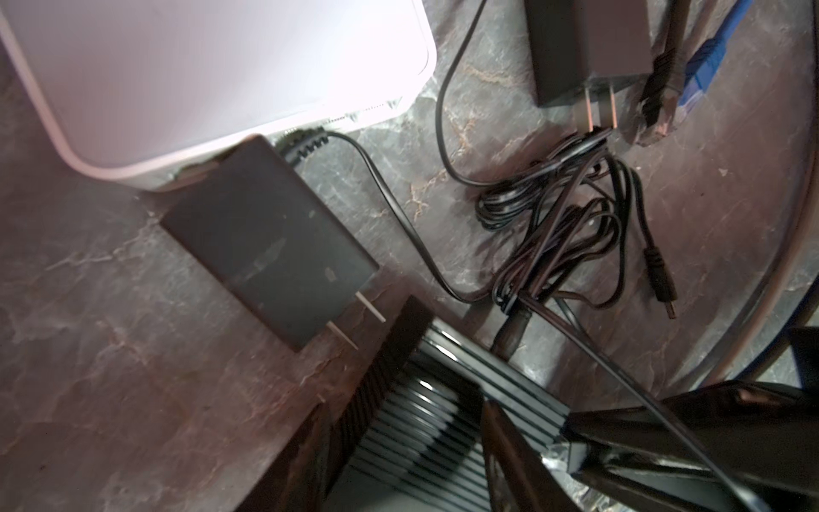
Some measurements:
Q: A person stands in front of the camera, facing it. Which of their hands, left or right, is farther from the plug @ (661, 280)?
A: right
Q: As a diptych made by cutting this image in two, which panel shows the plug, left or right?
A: right
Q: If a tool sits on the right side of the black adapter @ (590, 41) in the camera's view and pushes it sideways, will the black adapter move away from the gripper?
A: no
